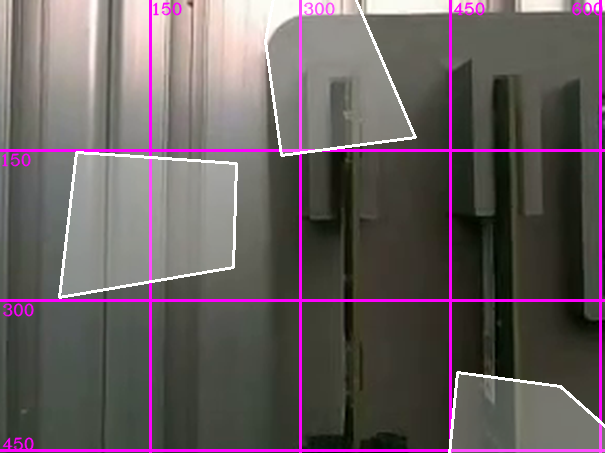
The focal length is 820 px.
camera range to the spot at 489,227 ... 19.1cm.
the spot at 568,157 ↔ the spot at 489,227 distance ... 2.8cm.
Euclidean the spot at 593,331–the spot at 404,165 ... 6.2cm.
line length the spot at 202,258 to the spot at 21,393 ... 5.7cm.
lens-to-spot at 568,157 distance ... 19.8cm.
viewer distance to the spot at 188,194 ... 20.8cm.
